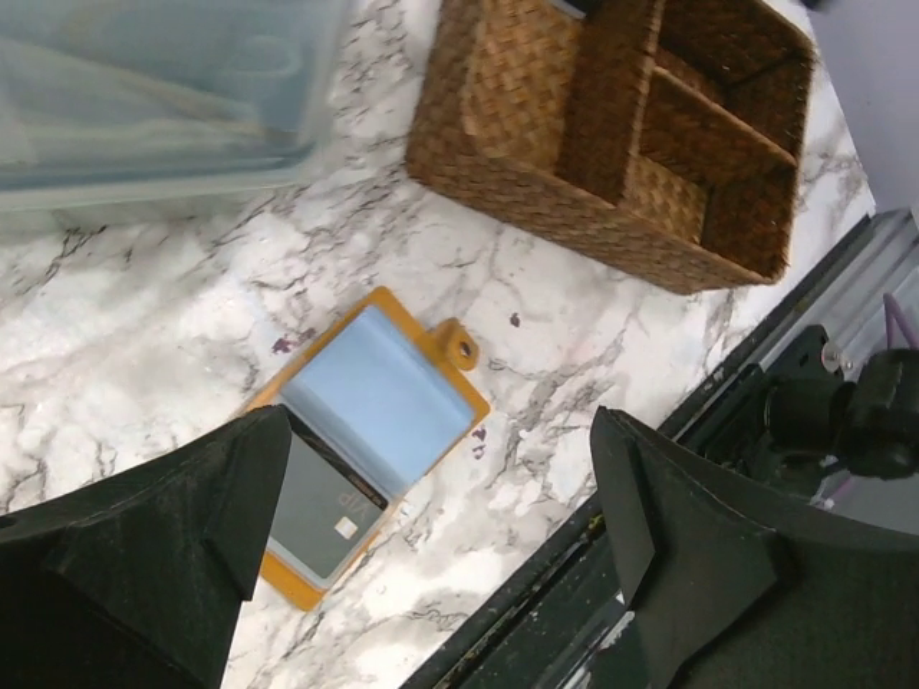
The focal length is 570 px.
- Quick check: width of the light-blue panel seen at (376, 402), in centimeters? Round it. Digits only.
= 9
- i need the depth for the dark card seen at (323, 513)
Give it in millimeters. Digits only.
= 306
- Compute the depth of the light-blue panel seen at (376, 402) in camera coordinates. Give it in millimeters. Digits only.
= 313
